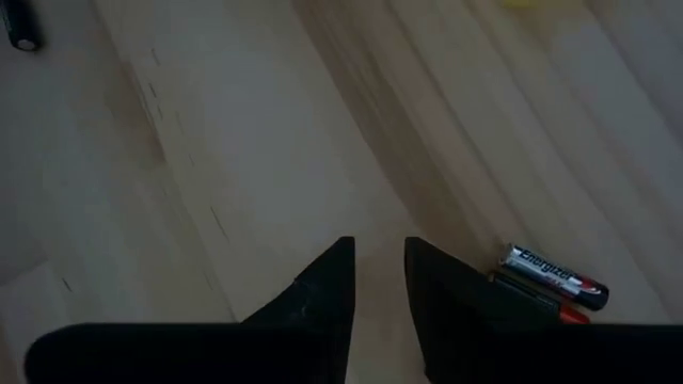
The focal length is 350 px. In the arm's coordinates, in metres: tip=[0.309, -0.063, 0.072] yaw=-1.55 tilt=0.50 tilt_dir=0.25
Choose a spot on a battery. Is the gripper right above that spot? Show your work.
Battery: at (553, 274)
Where the gripper would land: (382, 247)
Error right in the picture ≈ 0.082 m
Error up in the picture ≈ -0.012 m
Picture right, in the arm's axes = (cos(yaw), sin(yaw)) = (cos(-1.55), sin(-1.55)) = (0.021, -1.000)
Picture up, in the arm's axes = (-sin(yaw), cos(yaw)) = (1.000, 0.021)
Move = error right * picture right + error up * picture up = 0.082 * (0.021, -1.000) + (-0.012) * (1.000, 0.021) = (-0.010, -0.082) m
Goal = tip + move = (0.309, -0.063) + (-0.010, -0.082) = (0.299, -0.145) m
Length of the move = sqrt((-0.010)^2 + (-0.082)^2) = 0.083 m
Lined up (within 0.02 m)? 0.083 >= 0.02, so no
